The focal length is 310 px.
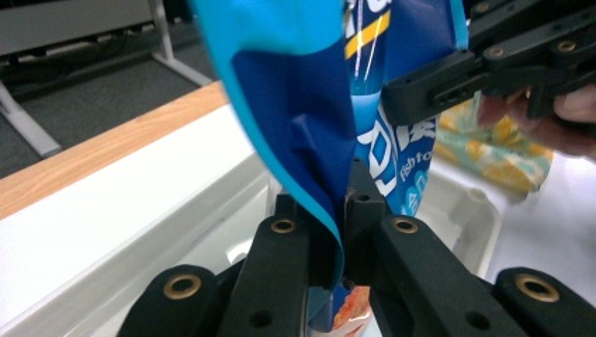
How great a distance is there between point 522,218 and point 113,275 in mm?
358

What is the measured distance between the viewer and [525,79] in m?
0.123

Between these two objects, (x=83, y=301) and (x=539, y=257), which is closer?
(x=83, y=301)

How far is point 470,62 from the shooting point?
12.2cm

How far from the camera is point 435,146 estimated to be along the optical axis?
346mm

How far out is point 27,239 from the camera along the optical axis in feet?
0.784

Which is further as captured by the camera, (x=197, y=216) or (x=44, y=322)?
(x=197, y=216)

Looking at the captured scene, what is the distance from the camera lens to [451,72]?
0.117 meters

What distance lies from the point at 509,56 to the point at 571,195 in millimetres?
303

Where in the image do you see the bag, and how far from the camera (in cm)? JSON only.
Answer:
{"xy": [295, 84], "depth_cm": 6.1}

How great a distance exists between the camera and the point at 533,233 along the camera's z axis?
28.5 centimetres

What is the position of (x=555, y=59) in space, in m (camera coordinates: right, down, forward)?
(0.098, -0.042, 0.115)

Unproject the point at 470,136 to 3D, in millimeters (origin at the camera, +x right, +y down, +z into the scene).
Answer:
(194, -36, 343)

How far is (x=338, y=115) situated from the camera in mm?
68

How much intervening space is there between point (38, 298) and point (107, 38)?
7.114 feet

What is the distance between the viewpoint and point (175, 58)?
1819mm

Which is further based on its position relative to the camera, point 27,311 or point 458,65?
point 27,311

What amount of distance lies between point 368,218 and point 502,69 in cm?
9.8
